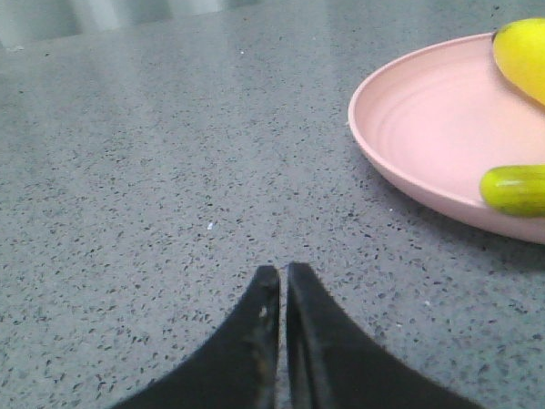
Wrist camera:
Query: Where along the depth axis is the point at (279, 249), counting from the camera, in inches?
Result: The depth of the point at (279, 249) is 8.1 in.
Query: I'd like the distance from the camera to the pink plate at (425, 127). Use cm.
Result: The range from the camera to the pink plate at (425, 127) is 26.4 cm.
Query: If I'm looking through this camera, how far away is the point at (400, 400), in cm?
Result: The distance from the camera to the point at (400, 400) is 5.7 cm.
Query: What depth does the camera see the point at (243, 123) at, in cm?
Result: From where the picture was taken, the point at (243, 123) is about 32.0 cm away.
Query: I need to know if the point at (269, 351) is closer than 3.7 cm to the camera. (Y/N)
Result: N.
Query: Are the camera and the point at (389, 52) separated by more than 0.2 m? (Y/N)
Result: Y.
